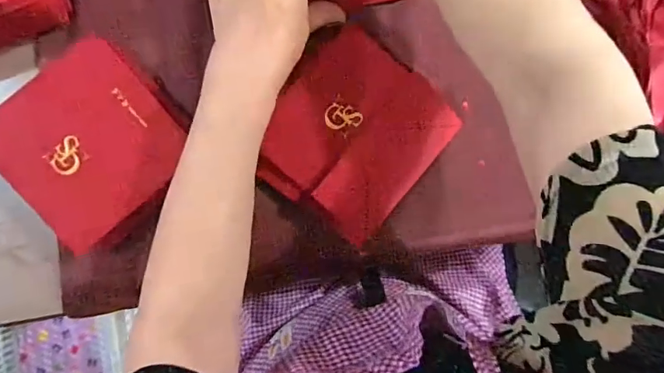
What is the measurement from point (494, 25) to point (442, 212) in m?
0.181

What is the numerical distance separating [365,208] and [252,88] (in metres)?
0.156

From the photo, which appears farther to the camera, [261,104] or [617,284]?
[261,104]

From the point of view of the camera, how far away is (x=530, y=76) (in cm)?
28.5

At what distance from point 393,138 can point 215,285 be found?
0.663 ft

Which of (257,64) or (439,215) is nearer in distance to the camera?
(257,64)

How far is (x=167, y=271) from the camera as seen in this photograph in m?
0.324

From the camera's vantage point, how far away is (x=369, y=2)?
0.401 meters

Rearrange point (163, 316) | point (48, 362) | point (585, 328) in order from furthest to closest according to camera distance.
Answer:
point (48, 362) > point (163, 316) > point (585, 328)

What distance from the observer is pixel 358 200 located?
0.418 metres

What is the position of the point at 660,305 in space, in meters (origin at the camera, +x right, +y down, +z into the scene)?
(0.150, 0.054, 0.204)

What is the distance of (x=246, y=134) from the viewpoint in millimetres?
339

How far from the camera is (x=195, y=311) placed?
1.074 feet

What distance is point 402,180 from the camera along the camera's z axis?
41.6cm

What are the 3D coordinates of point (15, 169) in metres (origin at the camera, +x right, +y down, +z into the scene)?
(-0.268, -0.015, 0.379)

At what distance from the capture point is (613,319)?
0.219 metres

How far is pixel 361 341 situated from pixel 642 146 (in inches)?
9.72

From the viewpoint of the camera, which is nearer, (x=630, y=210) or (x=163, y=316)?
(x=630, y=210)

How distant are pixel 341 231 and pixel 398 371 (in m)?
0.137

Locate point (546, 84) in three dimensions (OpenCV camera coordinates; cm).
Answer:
(13.4, -6.4, 27.8)

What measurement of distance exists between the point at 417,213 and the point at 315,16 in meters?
0.201

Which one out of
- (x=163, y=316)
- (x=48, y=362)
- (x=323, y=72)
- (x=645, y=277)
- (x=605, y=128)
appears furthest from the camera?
(x=48, y=362)

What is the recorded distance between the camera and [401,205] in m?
0.421
